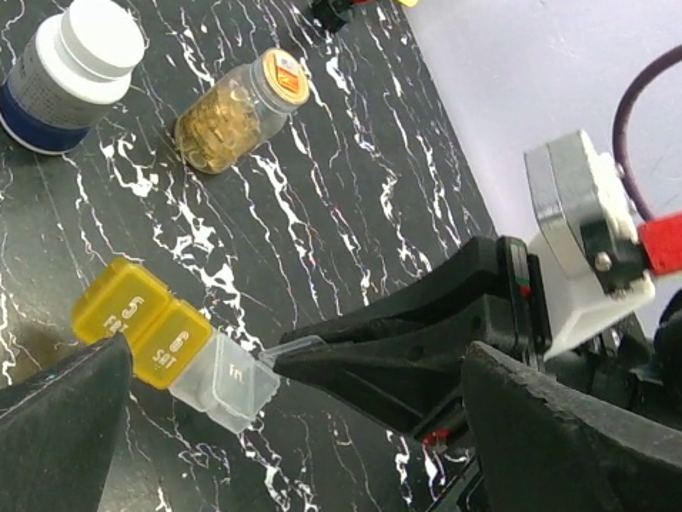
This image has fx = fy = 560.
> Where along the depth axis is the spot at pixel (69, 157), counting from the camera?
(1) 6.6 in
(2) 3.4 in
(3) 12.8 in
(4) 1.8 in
3
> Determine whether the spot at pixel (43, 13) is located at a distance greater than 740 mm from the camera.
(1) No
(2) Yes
1
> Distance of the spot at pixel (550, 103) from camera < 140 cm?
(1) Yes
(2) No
1
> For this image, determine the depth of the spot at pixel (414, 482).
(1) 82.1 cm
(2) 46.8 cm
2
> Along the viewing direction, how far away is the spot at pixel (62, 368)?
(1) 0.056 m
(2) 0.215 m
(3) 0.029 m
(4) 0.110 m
4
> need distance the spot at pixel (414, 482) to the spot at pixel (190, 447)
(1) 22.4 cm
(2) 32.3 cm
1
